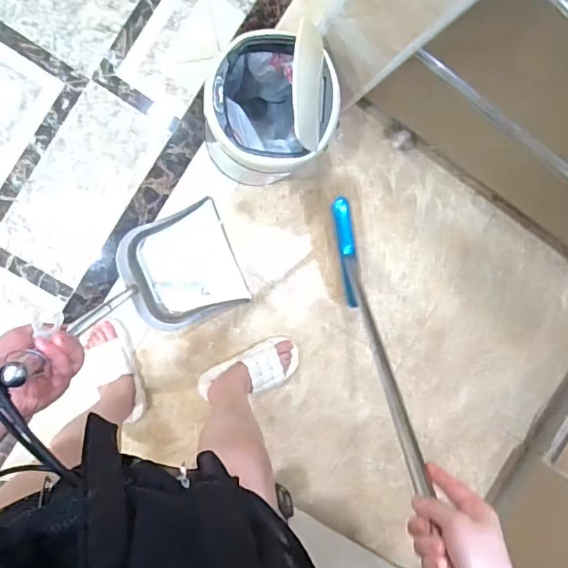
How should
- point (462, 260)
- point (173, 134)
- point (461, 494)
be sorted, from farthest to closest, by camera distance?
1. point (462, 260)
2. point (173, 134)
3. point (461, 494)

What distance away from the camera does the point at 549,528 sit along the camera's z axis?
1374 mm

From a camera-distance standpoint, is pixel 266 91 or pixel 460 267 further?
pixel 460 267

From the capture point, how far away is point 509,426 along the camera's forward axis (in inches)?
54.48

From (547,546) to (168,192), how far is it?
1388mm

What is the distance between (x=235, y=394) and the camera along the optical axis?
1090 mm

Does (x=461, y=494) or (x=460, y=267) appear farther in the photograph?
(x=460, y=267)

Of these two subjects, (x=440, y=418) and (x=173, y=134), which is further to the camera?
(x=440, y=418)

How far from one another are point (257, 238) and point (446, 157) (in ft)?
1.70

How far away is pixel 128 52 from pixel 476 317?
109.4cm

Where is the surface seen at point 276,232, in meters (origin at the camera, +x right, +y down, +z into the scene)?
(-0.020, -0.127, 1.222)

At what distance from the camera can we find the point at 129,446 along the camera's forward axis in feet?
3.98

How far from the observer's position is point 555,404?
1372 millimetres

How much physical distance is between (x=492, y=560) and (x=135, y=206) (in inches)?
39.84

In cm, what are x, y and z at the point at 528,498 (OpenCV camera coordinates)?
(69.7, 61.2, 141.5)

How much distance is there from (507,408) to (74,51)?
1424 millimetres

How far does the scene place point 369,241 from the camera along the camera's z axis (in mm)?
1256

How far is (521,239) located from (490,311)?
0.20 metres

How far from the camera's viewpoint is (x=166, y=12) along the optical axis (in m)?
1.15

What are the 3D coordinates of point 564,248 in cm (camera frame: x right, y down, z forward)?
(75.7, -9.7, 134.2)

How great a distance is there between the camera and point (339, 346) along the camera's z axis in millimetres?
1284

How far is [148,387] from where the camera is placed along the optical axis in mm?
1211

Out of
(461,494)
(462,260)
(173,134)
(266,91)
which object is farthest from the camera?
(462,260)
